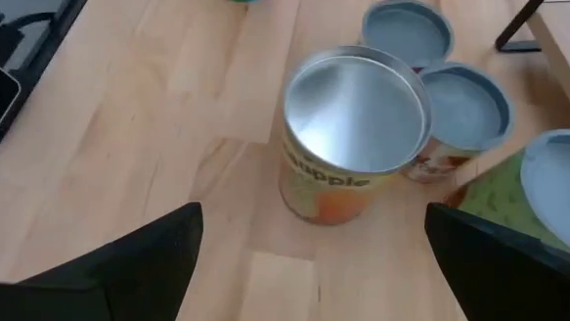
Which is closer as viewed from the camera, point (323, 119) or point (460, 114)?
point (323, 119)

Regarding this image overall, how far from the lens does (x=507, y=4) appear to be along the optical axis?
12.40 inches

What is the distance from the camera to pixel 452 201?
21.2cm

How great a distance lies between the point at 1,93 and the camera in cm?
22.8

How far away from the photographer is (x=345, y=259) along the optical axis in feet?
0.69

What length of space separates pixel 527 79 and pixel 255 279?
0.29 m

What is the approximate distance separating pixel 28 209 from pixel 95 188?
0.04 m

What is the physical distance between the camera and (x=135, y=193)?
0.22 m

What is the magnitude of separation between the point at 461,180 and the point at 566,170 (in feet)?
0.26

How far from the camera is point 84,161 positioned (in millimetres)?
231

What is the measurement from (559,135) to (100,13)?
1.175 ft

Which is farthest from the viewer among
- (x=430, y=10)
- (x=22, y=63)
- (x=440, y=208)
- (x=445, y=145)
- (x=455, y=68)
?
(x=22, y=63)

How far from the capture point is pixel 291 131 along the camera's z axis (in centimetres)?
13.7

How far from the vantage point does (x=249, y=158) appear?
0.24 m

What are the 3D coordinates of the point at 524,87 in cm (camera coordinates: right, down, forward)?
(20.9, -6.4, 27.2)

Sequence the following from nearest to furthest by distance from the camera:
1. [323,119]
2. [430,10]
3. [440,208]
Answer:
[440,208], [323,119], [430,10]

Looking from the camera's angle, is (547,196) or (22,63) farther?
(22,63)

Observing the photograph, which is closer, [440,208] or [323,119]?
[440,208]

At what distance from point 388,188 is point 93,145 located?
22.0 cm

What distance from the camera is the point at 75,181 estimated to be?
22.4cm

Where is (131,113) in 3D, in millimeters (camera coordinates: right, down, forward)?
(-120, -37, 249)

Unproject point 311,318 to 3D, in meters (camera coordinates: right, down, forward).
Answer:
(0.016, 0.097, 0.194)

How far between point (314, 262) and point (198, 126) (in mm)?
132
